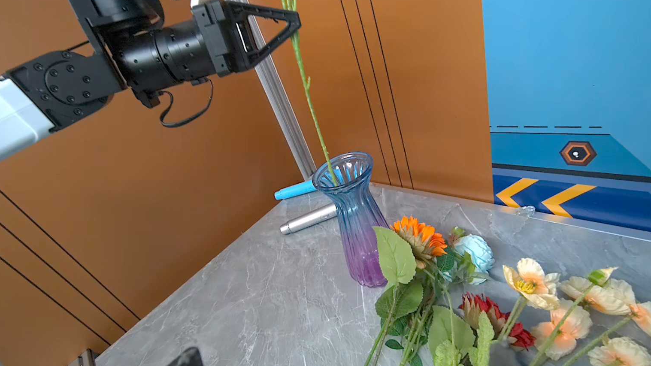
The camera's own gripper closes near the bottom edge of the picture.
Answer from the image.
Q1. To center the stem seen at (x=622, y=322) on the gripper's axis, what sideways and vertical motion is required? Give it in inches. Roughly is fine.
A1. 14 right, 8 down

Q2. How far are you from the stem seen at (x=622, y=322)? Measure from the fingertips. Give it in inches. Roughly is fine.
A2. 18

